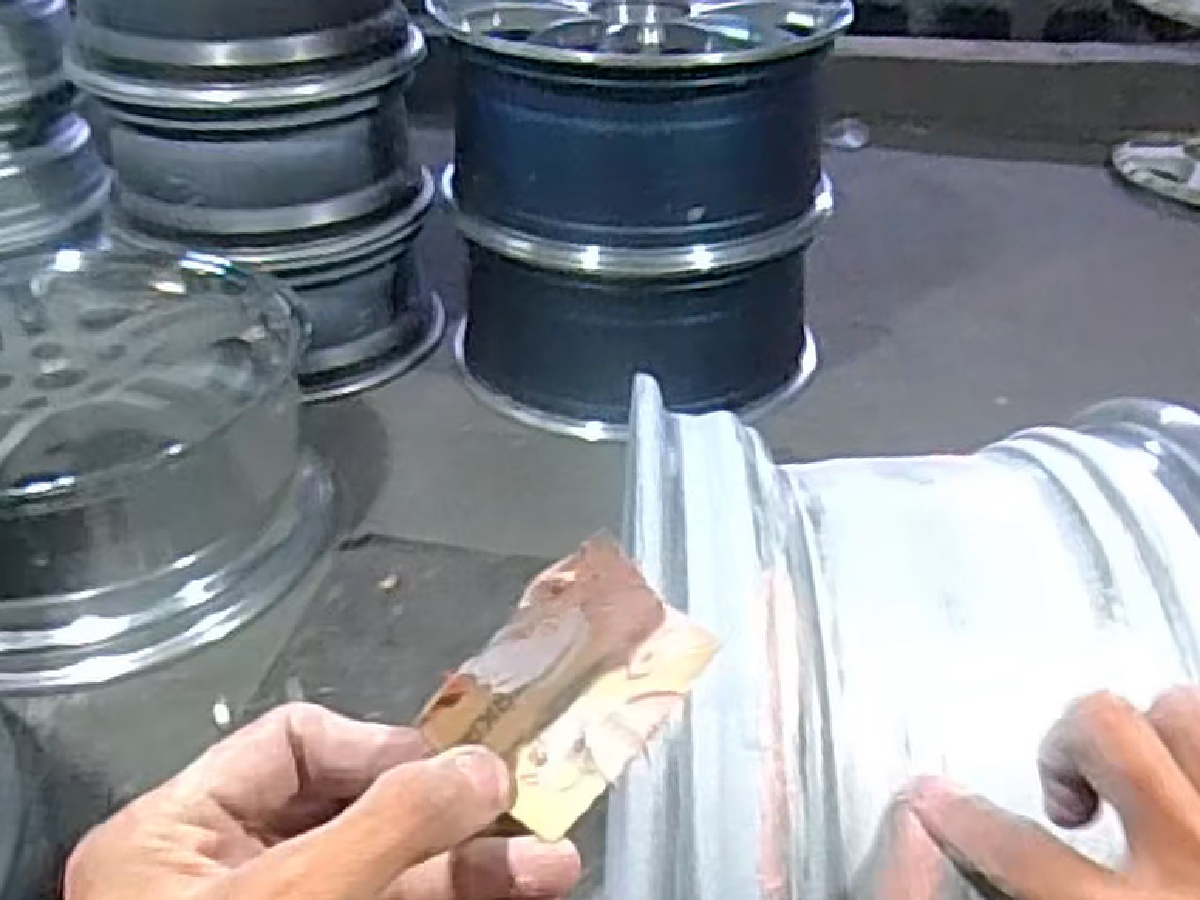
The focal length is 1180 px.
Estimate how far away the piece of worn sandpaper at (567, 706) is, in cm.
29.4
